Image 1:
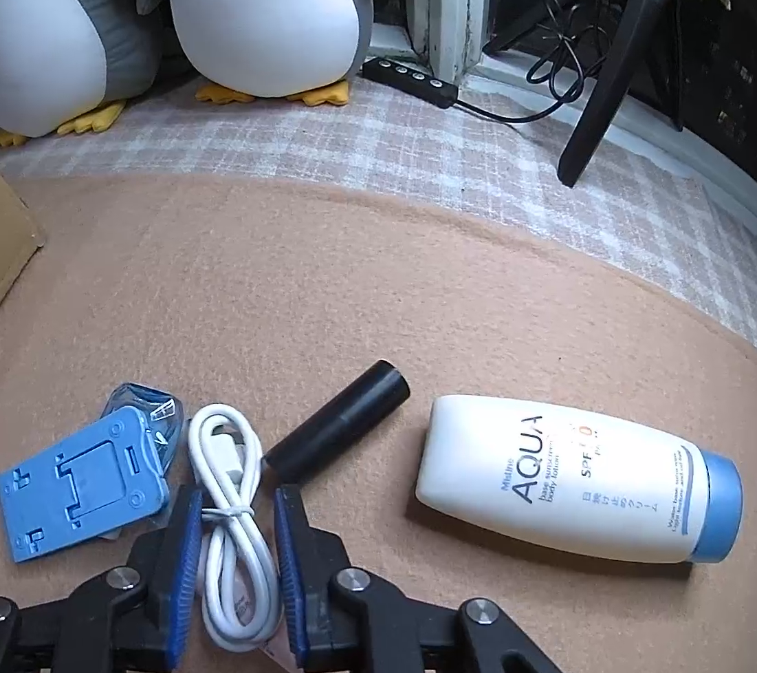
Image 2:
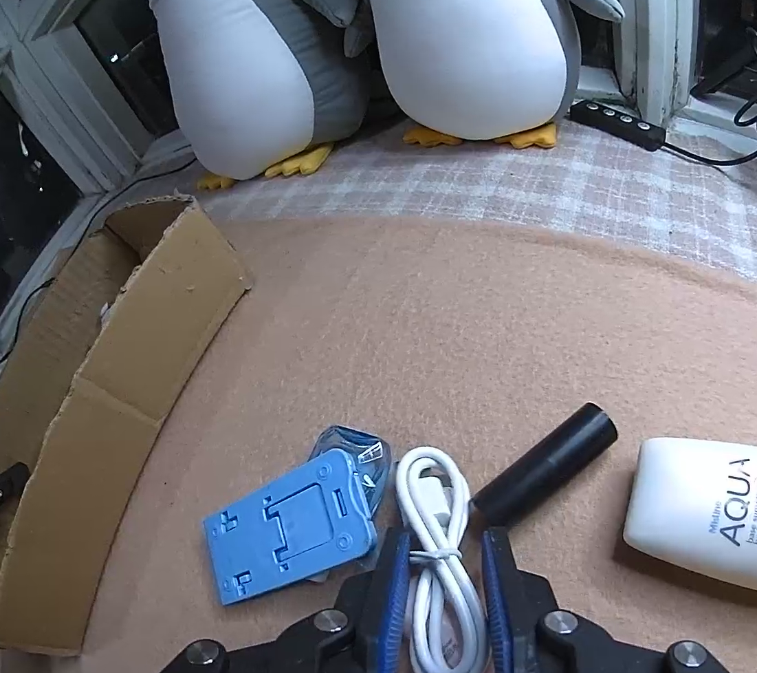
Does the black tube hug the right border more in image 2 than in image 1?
yes
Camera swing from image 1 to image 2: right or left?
left
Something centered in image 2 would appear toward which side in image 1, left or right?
left
